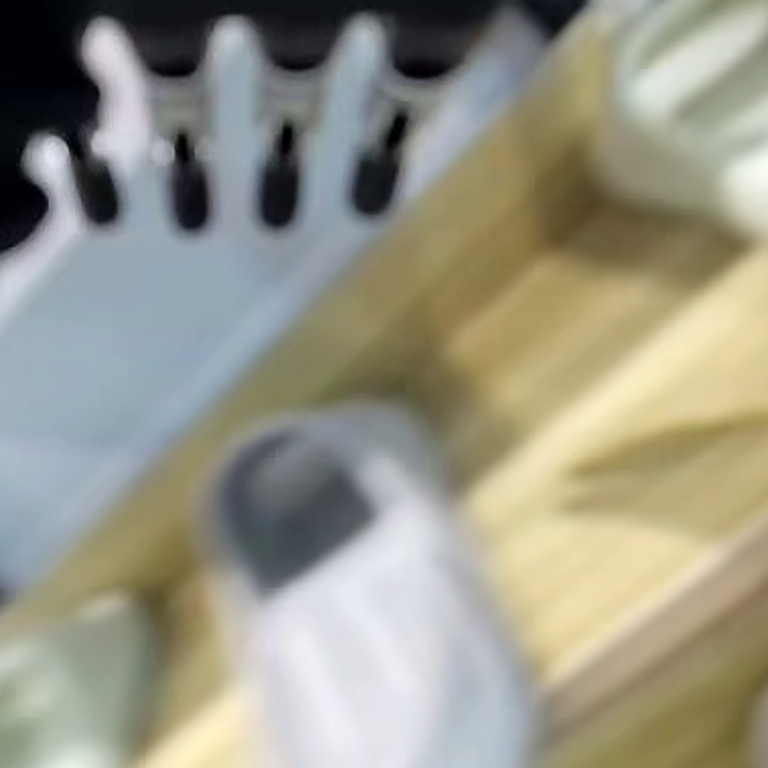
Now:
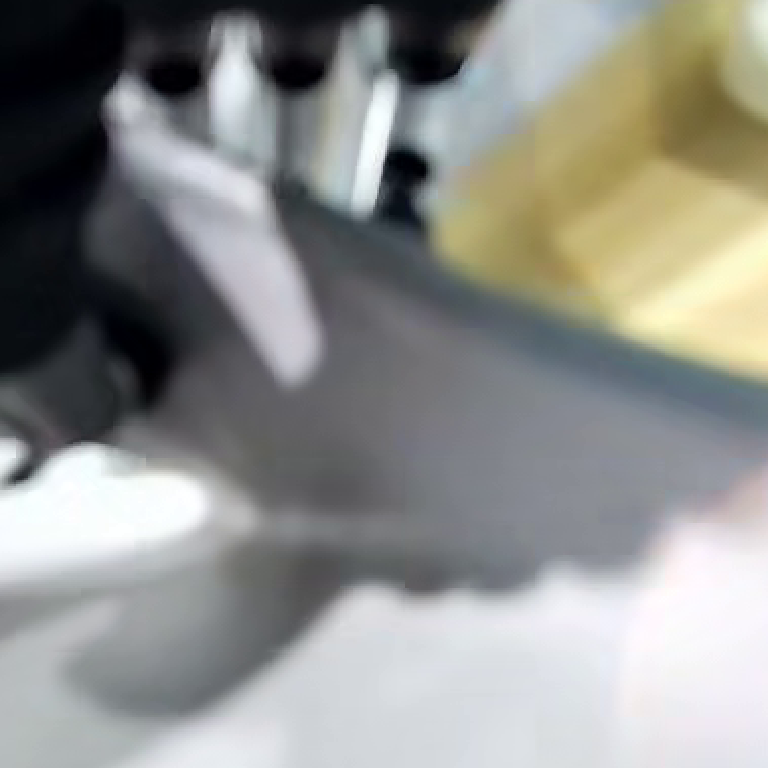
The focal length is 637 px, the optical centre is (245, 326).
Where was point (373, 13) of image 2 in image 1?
on the gripper
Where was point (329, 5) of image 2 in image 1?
on the gripper
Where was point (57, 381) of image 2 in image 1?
on the gripper
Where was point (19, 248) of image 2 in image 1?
on the gripper
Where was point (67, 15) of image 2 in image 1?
on the gripper
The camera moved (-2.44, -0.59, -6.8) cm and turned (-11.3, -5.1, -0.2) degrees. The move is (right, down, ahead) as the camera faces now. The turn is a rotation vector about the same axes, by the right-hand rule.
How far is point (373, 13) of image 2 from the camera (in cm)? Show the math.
In image 1: it moves with the camera, so can't triangulate
Estimated depth ≈ 9.6 cm
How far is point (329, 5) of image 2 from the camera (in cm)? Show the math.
In image 1: it moves with the camera, so can't triangulate
Estimated depth ≈ 9.2 cm
